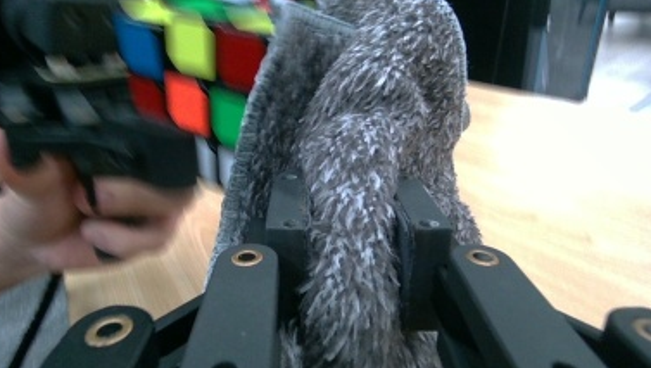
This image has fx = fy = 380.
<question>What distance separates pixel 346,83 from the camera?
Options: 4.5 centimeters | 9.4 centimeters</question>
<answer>9.4 centimeters</answer>
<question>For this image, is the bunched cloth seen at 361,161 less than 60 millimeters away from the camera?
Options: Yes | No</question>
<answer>No</answer>
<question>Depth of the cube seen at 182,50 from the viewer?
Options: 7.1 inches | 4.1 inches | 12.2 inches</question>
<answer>4.1 inches</answer>
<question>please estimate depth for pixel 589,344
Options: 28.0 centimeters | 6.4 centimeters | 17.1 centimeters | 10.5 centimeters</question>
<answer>6.4 centimeters</answer>
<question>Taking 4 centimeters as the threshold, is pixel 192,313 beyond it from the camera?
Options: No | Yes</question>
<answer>Yes</answer>
